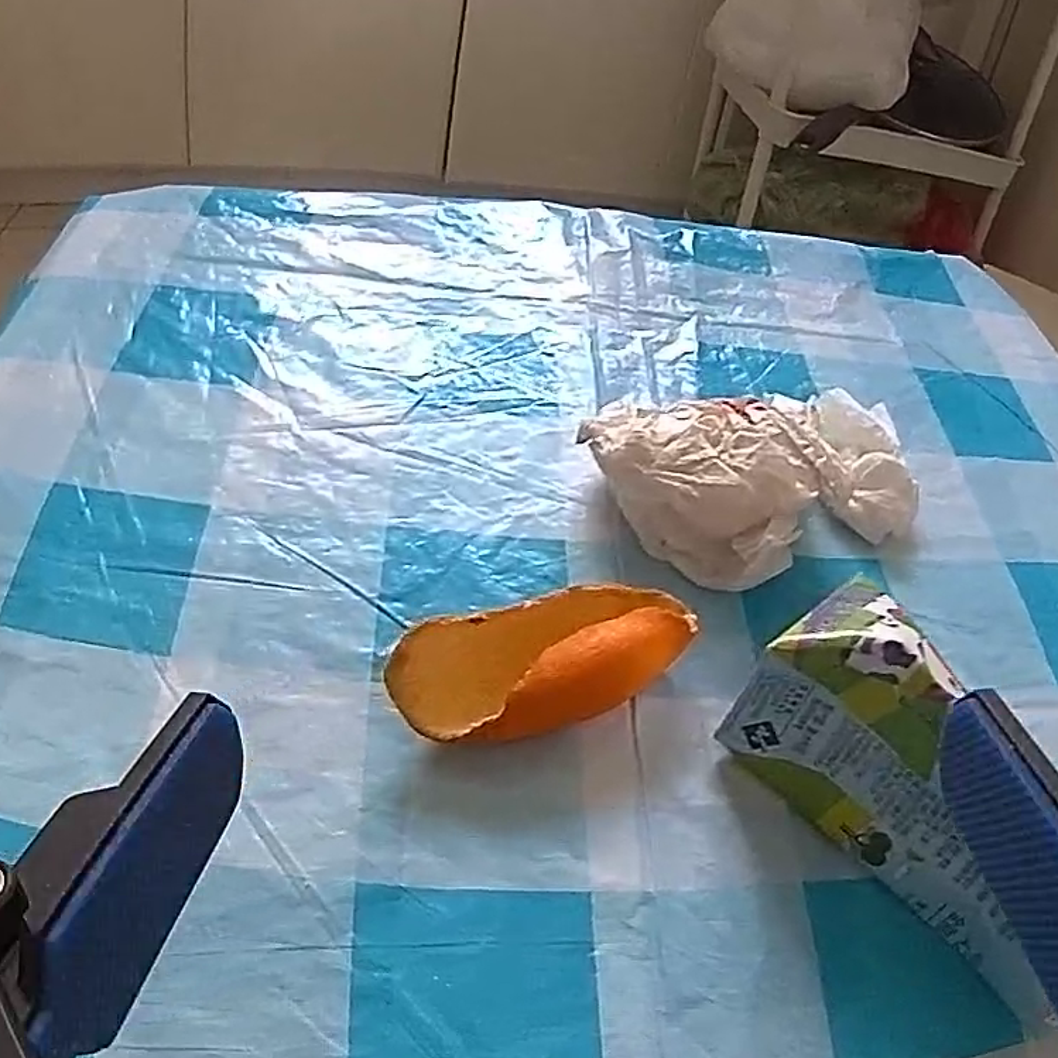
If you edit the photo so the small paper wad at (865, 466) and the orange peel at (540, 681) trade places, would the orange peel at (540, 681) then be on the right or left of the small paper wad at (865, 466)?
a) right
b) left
a
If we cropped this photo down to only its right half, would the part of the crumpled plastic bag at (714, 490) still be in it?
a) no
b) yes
b
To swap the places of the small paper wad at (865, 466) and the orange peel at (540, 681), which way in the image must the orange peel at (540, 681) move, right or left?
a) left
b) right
b
